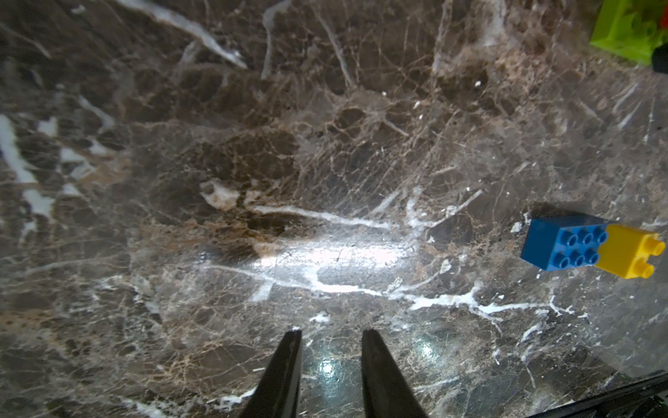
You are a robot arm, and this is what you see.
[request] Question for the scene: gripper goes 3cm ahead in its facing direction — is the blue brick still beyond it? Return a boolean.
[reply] true
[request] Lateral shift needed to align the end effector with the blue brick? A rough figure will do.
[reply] 16cm to the right
